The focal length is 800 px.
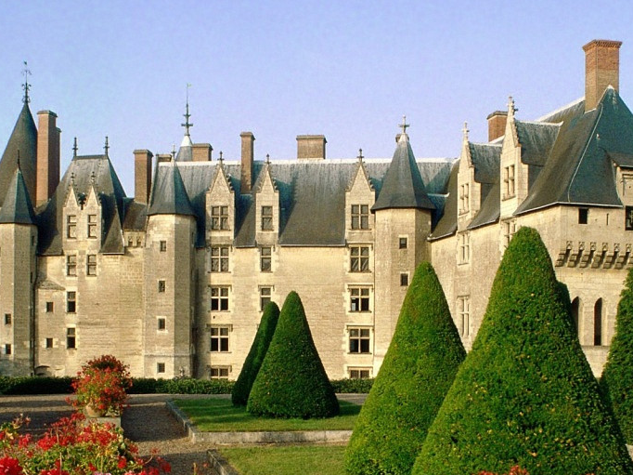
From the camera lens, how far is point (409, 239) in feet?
95.9

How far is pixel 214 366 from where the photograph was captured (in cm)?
3076

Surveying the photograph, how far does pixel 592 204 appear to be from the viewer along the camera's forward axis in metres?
21.6

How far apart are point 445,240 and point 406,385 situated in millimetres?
19155

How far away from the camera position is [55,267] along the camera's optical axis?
31356 mm

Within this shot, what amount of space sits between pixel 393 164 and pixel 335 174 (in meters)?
3.00

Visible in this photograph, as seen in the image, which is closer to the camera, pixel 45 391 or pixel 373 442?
pixel 373 442

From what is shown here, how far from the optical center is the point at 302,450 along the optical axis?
1174 cm

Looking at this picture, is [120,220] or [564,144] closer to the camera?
[564,144]

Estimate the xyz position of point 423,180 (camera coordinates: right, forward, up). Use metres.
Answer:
(4.22, 32.11, 2.23)

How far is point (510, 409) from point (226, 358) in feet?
80.4

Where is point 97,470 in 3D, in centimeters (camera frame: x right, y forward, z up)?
(-123, 440, -131)

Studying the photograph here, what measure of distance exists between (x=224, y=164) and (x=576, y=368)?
26444 mm

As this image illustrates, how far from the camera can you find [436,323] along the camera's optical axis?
10.1 m

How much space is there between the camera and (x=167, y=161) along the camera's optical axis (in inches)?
1224

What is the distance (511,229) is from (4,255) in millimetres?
19190

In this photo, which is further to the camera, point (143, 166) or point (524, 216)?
point (143, 166)

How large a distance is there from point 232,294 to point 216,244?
2035mm

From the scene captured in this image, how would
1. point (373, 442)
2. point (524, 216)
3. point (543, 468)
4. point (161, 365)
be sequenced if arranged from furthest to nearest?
point (161, 365), point (524, 216), point (373, 442), point (543, 468)

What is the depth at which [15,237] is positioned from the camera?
30.5m

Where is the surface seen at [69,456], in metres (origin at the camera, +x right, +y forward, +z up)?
(-1.51, 4.74, -1.33)

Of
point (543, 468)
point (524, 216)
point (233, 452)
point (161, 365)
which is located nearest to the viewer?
point (543, 468)

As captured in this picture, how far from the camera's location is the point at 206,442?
13198mm
